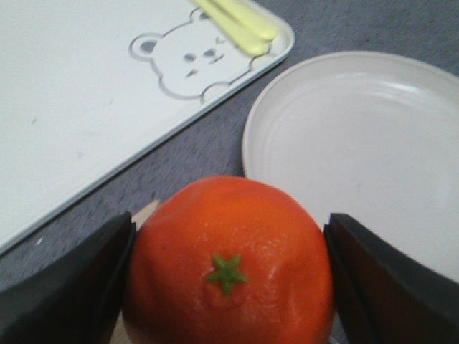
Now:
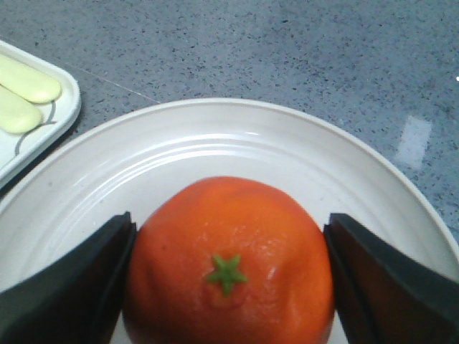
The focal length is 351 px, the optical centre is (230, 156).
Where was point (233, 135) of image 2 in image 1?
[399, 82]
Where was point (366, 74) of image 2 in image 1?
out of view
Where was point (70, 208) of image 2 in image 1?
[293, 101]
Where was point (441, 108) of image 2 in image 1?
out of view
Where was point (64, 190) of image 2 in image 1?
[293, 90]
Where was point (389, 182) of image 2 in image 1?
out of view
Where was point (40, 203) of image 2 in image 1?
[281, 92]
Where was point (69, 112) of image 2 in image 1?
[287, 48]
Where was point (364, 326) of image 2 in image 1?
on the gripper
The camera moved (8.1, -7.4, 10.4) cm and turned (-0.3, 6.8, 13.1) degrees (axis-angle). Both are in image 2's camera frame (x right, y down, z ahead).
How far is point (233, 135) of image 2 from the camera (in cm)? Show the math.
Match in image 1: (399, 82)
Lens distortion: small
With the camera's turn undone = (399, 82) rotated by (0.3, -6.8, -13.1) degrees = (331, 53)
Disparity in x = 331 - 233 = 98 px
Pixels from centre = 331 - 230 = 101 px
Depth = (focal length × move right - pixels from centre × move ahead) / disparity = (351 × 8.1 - 101 × 10.4) / 98 = (2843.1 - 1050.4) / 98 = 1792.7 / 98 = 18.3 cm
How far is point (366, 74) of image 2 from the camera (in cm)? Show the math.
Match in image 1: out of view, so can't triangulate
Depth ≈ 24.4 cm
